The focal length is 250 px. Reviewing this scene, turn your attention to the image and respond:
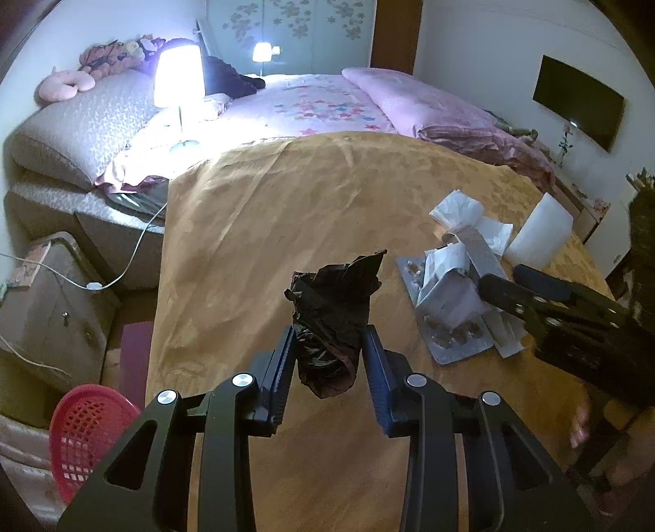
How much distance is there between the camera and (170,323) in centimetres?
15.2

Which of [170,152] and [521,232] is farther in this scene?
[170,152]

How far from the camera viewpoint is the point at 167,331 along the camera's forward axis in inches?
5.82

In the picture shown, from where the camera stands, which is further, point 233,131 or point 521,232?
point 233,131

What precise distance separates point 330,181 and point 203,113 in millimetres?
954

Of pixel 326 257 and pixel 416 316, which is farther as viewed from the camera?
pixel 326 257

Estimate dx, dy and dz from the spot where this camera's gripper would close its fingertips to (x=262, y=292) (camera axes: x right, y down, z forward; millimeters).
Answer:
(-46, -21, 45)

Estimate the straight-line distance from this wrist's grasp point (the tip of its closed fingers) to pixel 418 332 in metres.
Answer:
0.07

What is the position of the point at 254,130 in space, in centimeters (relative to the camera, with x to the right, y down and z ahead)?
(-24.7, -48.2, 73.5)

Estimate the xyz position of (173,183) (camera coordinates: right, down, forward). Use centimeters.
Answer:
(-21.7, -12.5, 29.3)

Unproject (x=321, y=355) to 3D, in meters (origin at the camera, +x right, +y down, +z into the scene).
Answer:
(-0.002, 0.036, 0.106)

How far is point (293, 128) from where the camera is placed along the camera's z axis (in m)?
0.75

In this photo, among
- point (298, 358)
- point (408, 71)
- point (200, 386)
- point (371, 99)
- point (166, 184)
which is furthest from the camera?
point (408, 71)

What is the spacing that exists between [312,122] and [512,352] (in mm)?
901

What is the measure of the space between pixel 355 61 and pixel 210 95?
8.817 ft

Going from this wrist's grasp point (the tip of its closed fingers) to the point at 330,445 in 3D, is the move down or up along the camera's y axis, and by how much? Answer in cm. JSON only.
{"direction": "down", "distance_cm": 6.1}

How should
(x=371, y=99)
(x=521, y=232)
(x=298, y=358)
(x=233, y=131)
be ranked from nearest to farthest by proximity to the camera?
(x=298, y=358), (x=521, y=232), (x=233, y=131), (x=371, y=99)

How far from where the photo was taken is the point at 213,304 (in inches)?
6.50

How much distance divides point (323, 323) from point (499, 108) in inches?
116.52

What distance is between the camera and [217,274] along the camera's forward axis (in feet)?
0.59

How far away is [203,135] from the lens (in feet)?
2.40

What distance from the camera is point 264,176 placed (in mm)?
268

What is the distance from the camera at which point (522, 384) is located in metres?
0.14

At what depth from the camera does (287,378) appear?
0.09 metres

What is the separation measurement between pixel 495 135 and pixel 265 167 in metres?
0.89

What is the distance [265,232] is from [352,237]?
0.07m

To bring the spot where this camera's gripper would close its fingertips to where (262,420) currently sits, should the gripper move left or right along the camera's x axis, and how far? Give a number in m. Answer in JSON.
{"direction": "left", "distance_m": 0.019}
